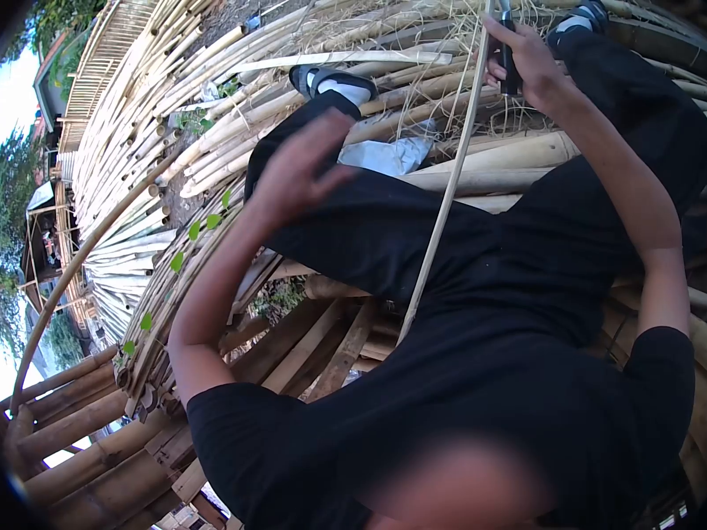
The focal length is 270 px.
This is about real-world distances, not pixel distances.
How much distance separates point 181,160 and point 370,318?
53.97 inches

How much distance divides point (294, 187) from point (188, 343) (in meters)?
0.25

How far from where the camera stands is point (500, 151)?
0.44m

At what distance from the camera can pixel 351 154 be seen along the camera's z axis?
66.0cm

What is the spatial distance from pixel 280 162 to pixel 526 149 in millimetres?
441

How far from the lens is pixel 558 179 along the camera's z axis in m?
0.31

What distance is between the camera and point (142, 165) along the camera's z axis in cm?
158.8

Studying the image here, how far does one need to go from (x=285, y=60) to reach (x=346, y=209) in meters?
0.78

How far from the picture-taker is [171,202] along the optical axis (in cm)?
163.0

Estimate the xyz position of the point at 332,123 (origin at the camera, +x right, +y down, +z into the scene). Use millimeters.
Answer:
(-30, -190, 329)

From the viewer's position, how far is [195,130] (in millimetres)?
1334

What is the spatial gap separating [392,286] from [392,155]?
0.37 meters

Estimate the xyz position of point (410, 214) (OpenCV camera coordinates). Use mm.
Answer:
(83, -73, 384)

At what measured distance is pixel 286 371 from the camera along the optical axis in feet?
1.80

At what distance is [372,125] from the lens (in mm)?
690

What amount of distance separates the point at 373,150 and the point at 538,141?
1.346ft

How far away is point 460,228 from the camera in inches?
14.67

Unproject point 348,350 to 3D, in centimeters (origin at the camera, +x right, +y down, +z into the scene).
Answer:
(-1.1, 18.7, 57.5)
